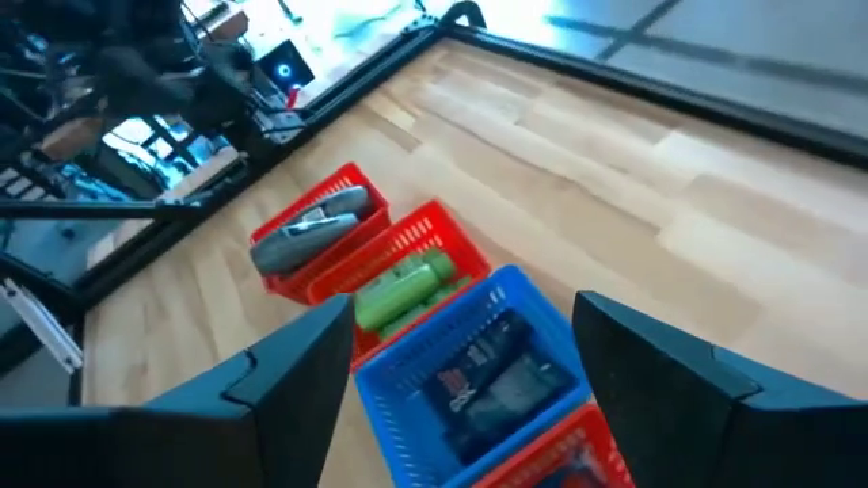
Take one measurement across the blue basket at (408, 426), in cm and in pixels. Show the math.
Real size ≈ 15.3 cm
Edges: (383, 449), (564, 318)
Size in the image = √((564 − 383)² + (449 − 318)²) = 223 px
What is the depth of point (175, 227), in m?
0.68
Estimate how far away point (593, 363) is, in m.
0.10
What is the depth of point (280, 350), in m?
0.07
